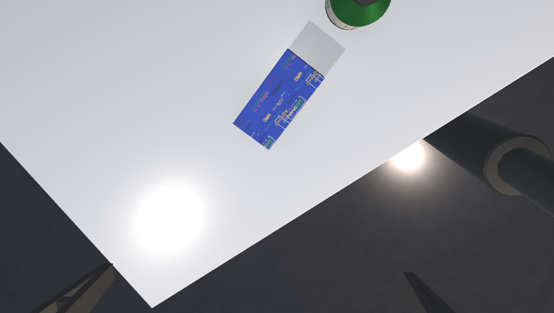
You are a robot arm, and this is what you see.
Q: Straight-line distance, the box at (278, 99) to the point at (479, 27), in cm? Tell me briefly.
A: 27.6 cm
Q: Which is closer: the point at (411, 203), the box at (278, 99)? Tell me briefly.
A: Going with the box at (278, 99).
Q: I want to know how far the point at (411, 203) is from the point at (415, 263). Measure in cm. Tell me briefly.
A: Straight line: 26.1 cm.
Q: camera to the point at (125, 167) distance pls
Measure in cm. Tell me briefly.
A: Looks like 56.7 cm.
Q: Measure the straight-line distance from the point at (125, 167) to the point at (19, 74). Measure in cm. Tell me briefly.
A: Roughly 19.5 cm in a straight line.
